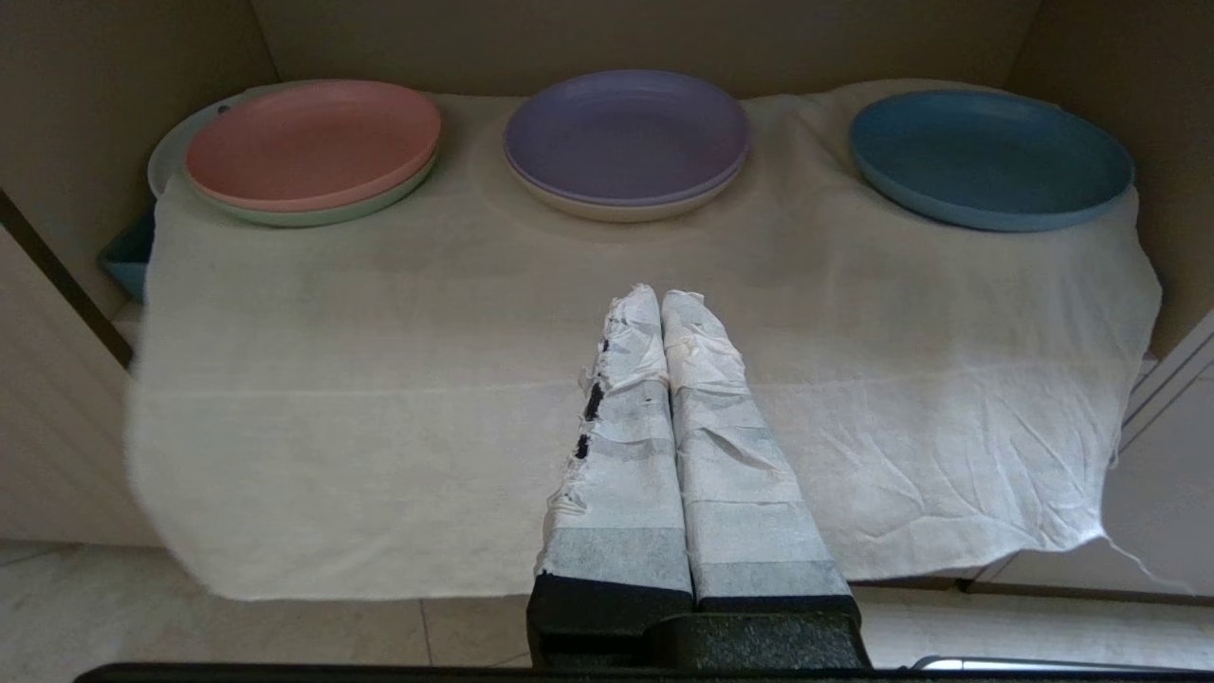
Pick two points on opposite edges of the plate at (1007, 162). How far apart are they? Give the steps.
Actual size ≈ 19.7 cm
Edges: (853, 153), (1134, 170)
Apparent size = √((1134 − 853)² + (170 − 153)²) = 282 px
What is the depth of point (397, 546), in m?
0.425
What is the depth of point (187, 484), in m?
0.411
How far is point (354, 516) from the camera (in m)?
0.415
